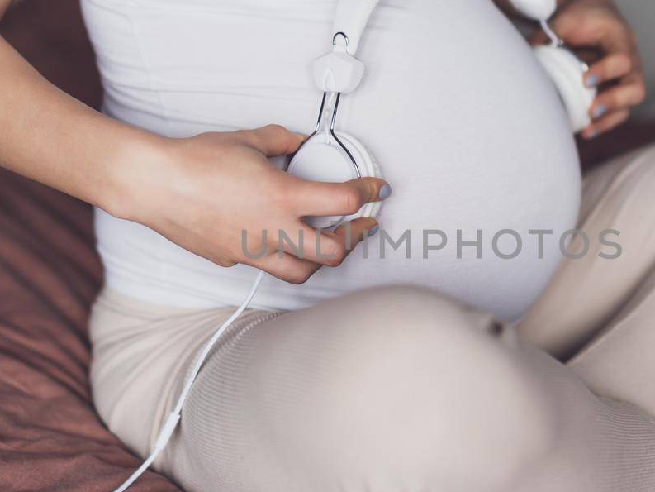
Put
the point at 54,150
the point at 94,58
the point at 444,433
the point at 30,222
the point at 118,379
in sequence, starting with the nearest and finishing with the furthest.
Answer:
the point at 444,433, the point at 54,150, the point at 118,379, the point at 30,222, the point at 94,58

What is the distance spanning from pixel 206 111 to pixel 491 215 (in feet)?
0.80

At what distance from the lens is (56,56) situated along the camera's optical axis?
1.46 m

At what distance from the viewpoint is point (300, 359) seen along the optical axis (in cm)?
64

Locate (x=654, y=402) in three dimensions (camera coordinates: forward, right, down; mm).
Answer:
(837, 286, 137)

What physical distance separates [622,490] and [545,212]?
245 millimetres

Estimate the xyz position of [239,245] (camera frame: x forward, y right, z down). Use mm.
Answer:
(688, -60, -1)

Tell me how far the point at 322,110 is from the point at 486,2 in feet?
0.81

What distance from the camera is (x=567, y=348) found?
94cm

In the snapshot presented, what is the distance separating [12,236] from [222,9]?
0.48 meters

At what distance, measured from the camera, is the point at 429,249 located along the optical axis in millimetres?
782

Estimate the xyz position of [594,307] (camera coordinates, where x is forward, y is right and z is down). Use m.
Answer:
(0.93, 0.26, 0.06)

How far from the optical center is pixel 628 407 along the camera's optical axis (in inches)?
29.2

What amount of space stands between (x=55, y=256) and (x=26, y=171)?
1.40 ft

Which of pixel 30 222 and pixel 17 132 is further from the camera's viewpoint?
pixel 30 222

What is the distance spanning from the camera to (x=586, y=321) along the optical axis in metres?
0.93

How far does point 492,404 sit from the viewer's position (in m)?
0.59

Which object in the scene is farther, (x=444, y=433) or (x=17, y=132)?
(x=17, y=132)

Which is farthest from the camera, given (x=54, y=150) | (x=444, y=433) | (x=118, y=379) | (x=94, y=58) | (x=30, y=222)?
(x=94, y=58)

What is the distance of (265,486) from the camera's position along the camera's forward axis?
0.69 m

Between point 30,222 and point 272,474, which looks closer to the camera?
point 272,474

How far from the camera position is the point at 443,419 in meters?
0.59

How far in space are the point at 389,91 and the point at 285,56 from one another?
9 cm
